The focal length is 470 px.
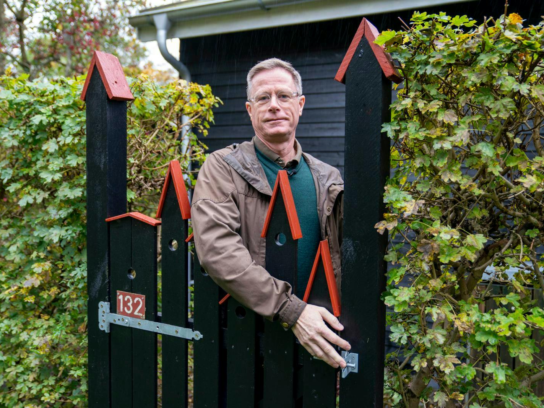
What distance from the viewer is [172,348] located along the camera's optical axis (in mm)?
1950

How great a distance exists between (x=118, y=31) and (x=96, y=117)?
10.6 m

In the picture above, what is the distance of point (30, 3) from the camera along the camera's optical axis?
29.2 feet

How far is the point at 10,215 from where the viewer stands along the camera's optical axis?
305cm

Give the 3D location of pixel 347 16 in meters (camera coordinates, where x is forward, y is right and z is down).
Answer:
(4.23, 0.69, -1.70)

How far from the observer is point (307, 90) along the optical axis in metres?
5.12

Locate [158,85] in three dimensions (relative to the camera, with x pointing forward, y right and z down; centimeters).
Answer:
(313, -76, -80)

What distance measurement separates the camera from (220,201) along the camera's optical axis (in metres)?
1.67

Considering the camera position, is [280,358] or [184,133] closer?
[280,358]

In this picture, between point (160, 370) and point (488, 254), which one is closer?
point (488, 254)

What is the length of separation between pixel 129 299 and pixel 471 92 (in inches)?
63.4

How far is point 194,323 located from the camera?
1878mm

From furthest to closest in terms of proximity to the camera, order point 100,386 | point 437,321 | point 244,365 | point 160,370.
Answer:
point 160,370
point 100,386
point 244,365
point 437,321

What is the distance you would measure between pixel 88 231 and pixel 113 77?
0.75m

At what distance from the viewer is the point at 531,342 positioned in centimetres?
125

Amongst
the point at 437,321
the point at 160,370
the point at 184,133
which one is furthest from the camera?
the point at 184,133

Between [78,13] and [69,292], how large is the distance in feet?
28.5

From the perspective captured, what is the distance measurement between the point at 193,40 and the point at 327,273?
4964 mm

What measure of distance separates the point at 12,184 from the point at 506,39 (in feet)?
9.03

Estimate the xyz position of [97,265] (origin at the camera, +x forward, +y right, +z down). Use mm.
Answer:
(2215, -834, 294)

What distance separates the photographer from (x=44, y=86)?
2.75 meters

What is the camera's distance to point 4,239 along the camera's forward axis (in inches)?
121

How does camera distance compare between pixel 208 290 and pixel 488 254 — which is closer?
pixel 488 254
